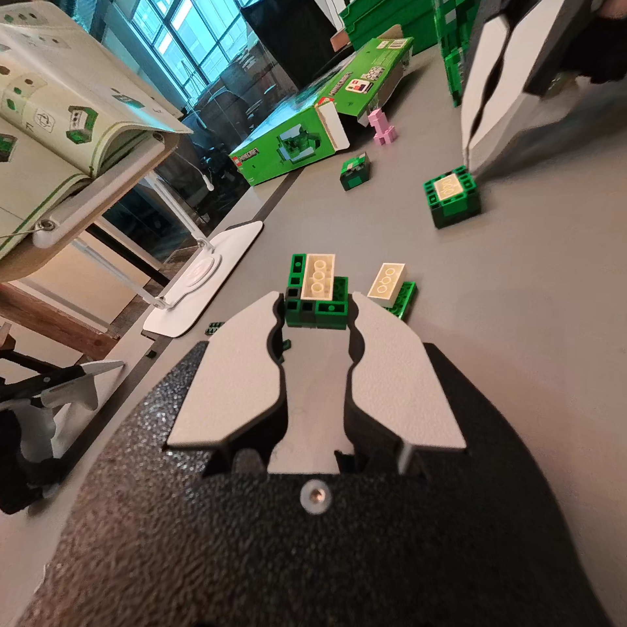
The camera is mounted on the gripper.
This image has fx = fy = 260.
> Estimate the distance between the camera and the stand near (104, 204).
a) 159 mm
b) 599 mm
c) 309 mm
c
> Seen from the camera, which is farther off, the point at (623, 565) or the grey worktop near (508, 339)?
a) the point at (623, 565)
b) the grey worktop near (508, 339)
b
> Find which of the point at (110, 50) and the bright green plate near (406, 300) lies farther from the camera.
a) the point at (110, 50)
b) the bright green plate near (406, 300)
a
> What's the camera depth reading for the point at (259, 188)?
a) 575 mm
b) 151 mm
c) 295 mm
a
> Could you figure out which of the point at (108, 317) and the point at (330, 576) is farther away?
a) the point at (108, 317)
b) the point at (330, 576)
a
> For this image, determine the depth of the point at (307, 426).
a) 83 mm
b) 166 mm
b
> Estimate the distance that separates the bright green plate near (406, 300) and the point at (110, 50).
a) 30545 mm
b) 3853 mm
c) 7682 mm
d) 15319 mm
c
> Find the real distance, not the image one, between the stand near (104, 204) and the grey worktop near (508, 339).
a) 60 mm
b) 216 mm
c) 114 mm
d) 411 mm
d
